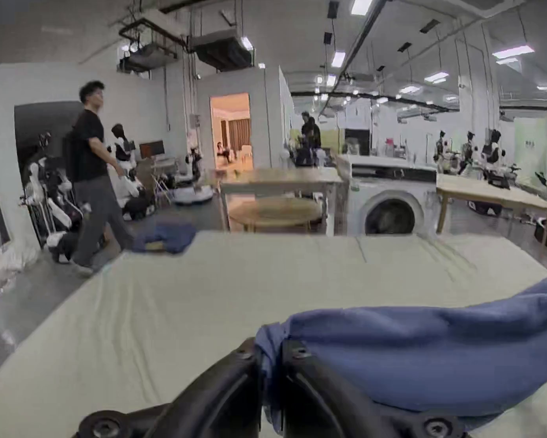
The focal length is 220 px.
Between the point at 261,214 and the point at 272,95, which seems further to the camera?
the point at 272,95

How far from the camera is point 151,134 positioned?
4.94 meters

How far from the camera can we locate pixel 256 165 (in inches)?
244.44

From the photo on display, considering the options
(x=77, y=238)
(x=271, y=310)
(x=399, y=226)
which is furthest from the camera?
(x=77, y=238)

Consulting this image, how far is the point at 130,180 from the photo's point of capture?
303.8cm

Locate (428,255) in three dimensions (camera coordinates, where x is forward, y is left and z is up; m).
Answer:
(0.728, -0.602, -0.128)

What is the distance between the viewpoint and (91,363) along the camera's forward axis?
1.032 ft

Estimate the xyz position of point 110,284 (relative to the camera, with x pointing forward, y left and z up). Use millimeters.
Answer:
(603, 551, -209)

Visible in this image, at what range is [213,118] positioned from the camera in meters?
5.92

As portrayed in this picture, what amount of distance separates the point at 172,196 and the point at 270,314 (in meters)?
3.82

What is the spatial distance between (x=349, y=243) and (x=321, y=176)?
27.48 inches

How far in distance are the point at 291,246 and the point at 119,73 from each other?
18.537 ft

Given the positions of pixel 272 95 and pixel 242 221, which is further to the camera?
pixel 272 95

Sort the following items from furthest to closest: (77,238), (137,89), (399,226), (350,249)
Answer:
(137,89) > (77,238) > (399,226) > (350,249)

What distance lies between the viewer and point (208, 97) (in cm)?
561.6

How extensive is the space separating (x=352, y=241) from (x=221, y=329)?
63.9 centimetres

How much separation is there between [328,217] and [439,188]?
795mm

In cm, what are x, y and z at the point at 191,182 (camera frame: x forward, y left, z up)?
(365.8, 139.1, 64.5)

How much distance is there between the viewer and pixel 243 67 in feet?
17.31

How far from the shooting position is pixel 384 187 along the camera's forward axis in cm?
122.1

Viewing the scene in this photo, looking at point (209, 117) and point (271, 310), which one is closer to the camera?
point (271, 310)

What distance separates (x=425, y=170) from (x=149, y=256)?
1525 mm

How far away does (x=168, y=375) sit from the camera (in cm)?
32.9
